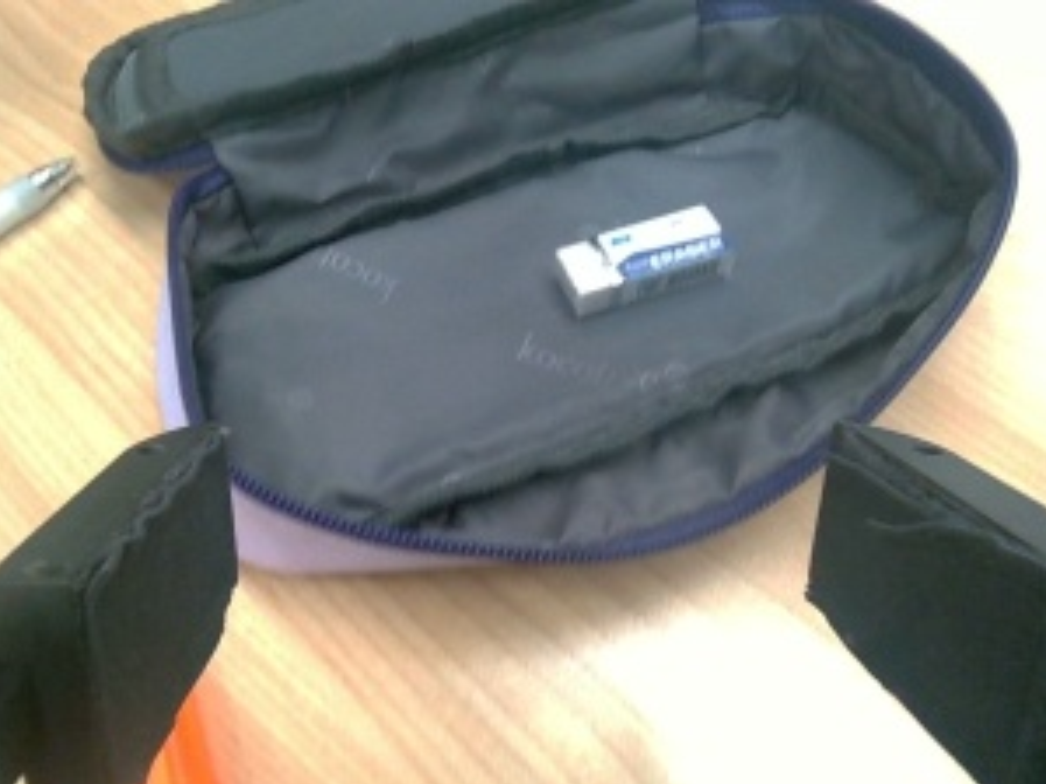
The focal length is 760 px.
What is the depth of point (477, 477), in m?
0.175
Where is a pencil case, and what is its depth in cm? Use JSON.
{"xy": [411, 141], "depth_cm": 22.8}
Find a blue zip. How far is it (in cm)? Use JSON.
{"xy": [897, 36], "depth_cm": 19.9}
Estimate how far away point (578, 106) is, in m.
0.237
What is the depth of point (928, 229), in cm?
19.9
